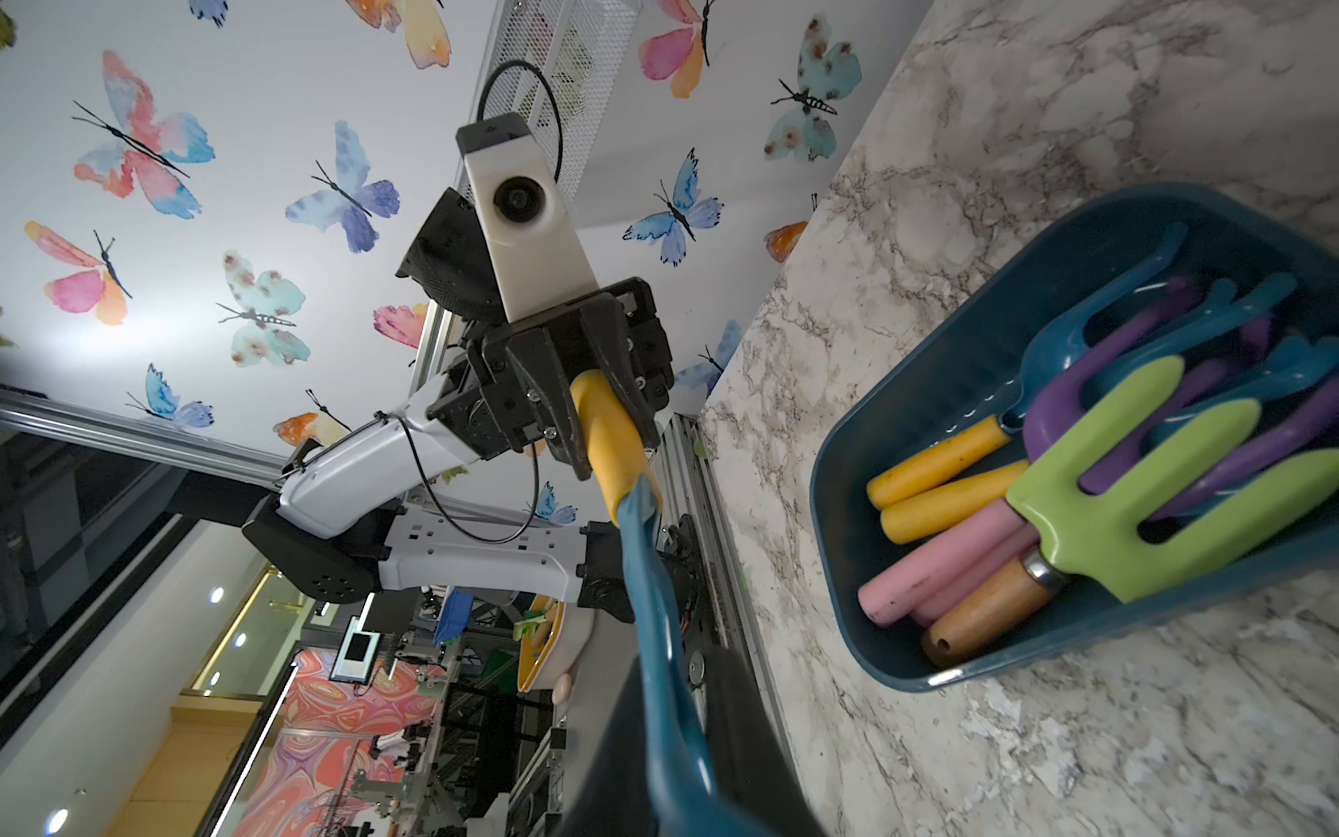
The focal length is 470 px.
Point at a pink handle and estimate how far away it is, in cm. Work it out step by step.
Pixel: (936, 562)
Edge pixels: (865, 613), (1013, 510)
Size in the image = √((1013 − 865)² + (613 − 510)²) = 180 px
Actual size ≈ 9.8 cm
Depth = focal length × actual size ÷ size in the image = 470 × 9.8 ÷ 180 = 25.6 cm
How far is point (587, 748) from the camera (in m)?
0.727
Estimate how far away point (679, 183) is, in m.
0.628
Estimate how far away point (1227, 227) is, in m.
0.183
